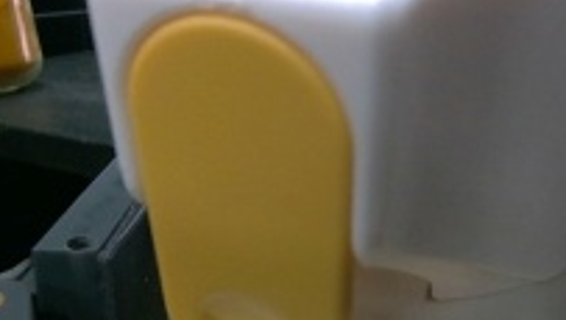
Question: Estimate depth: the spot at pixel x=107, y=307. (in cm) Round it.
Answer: ~8 cm.

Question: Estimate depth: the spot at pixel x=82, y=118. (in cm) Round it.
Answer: ~25 cm.

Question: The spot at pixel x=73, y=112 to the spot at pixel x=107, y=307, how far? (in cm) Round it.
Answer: ~20 cm.

